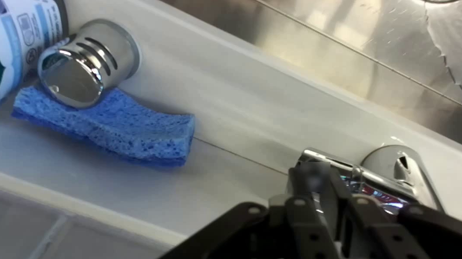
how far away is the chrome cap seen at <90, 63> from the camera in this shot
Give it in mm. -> about 199 millimetres
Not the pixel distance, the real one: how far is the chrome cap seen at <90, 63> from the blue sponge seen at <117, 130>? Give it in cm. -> about 5 centimetres
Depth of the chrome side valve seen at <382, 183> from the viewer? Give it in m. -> about 0.22 metres
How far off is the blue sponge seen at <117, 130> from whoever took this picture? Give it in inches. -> about 9 inches
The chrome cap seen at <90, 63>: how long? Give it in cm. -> about 7 centimetres
